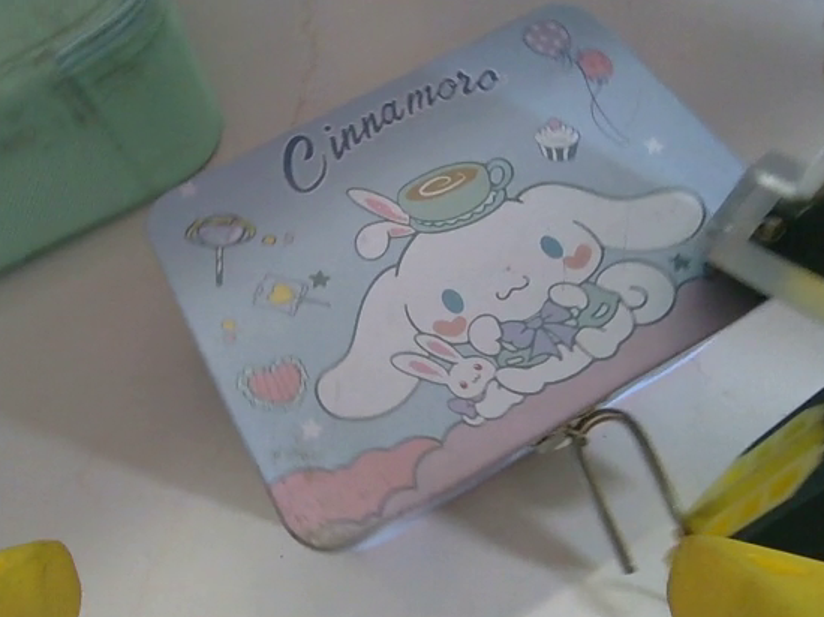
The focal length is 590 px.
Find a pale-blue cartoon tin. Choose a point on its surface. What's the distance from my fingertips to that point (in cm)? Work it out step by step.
Where the fingertips would meet: at (371, 570), depth ≈ 9.4 cm
Pale-blue cartoon tin: at (451, 262), depth ≈ 17.1 cm
Ahead = object depth - fingertip depth = 17.1 - 9.4 = 7.7 cm
Right of the fingertips ≈ 2.4 cm
Down from the fingertips ≈ -6.0 cm
Total distance = sqrt(ahead^2 + right^2 + down^2) = sqrt(7.7^2 + 2.4^2 + (-6.0)^2) = 10.1 cm
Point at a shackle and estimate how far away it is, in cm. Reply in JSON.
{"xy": [623, 479], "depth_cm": 22.2}
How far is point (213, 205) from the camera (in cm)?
18.6
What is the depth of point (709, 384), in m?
0.232
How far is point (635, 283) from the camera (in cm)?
16.1
